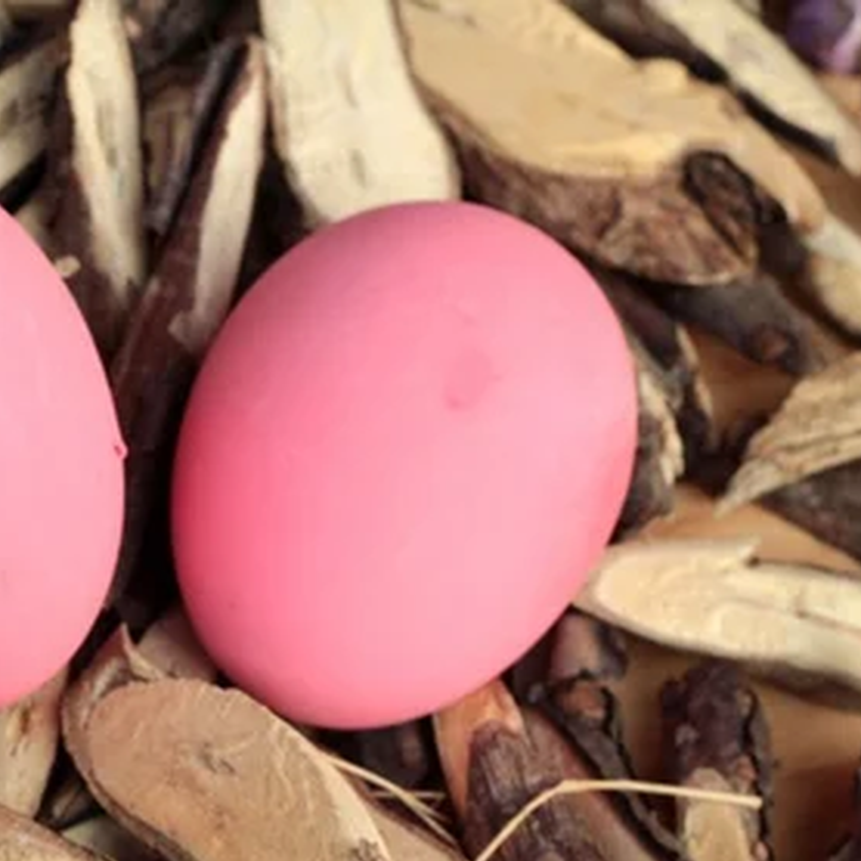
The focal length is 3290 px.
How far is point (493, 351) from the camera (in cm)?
29.3
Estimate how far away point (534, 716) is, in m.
0.318
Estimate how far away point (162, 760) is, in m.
0.301
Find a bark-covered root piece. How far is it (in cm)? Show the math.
Location: (187, 308)
Opposite edges: (113, 599), (255, 41)
Apparent size = sqrt((255 - 113)**2 + (599 - 41)**2) = 576 px
Actual size ~ 5.6 cm
Depth = focal length * actual size / apparent size = 3290 * 5.6 / 576 = 32.0 cm
